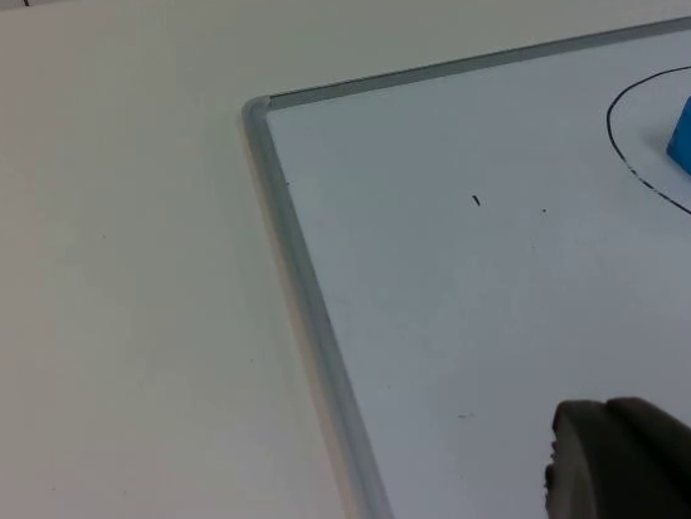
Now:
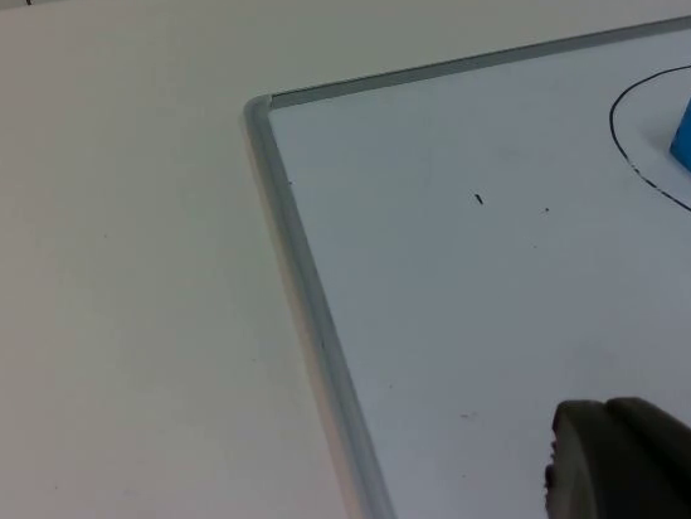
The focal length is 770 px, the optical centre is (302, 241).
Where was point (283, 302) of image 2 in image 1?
[281, 304]
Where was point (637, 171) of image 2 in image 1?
[634, 173]
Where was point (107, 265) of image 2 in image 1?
[106, 266]
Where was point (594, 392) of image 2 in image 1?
[594, 393]
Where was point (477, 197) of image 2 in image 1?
[474, 197]
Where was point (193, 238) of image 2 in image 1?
[191, 240]
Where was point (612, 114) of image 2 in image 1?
[609, 115]
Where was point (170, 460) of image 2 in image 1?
[168, 462]
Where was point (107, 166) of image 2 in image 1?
[106, 168]
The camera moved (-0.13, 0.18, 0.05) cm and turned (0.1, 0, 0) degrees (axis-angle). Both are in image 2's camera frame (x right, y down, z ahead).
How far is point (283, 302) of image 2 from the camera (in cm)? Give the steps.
Same point in image 1: (281, 304)
Lens distortion: small
Corrected for the turn = (281, 304) rotated by (-0.1, 0, 0) degrees = (281, 305)
Shift in y = 305 - 302 = 3 px, too small to triangulate
Depth ≈ 47.7 cm
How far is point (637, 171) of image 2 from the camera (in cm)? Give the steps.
Same point in image 1: (634, 173)
Lens distortion: small
Corrected for the turn = (634, 173) rotated by (-0.1, 0, 0) degrees = (634, 174)
Shift in x = 634 - 637 = -3 px, too small to triangulate
Depth ≈ 53.3 cm
